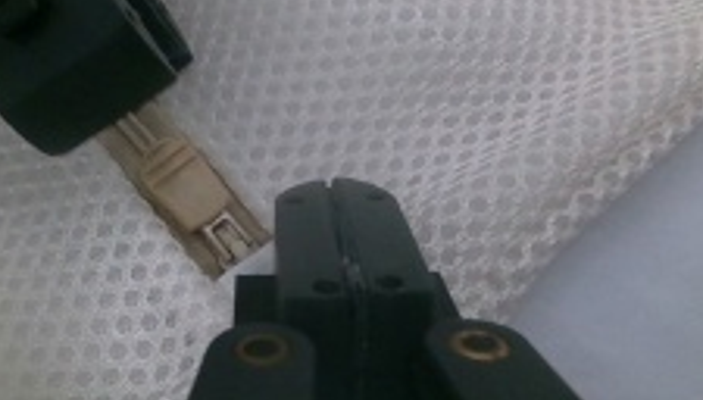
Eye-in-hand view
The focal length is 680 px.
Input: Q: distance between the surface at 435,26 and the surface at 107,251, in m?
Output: Around 0.062 meters, point to point.
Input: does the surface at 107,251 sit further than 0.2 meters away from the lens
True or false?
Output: False.
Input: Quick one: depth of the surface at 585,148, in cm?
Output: 10.0 centimeters.
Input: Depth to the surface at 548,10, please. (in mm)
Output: 124 millimeters from the camera.
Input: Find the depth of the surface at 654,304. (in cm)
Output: 12.3 centimeters or so.
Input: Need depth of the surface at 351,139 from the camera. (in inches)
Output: Its depth is about 4.1 inches.
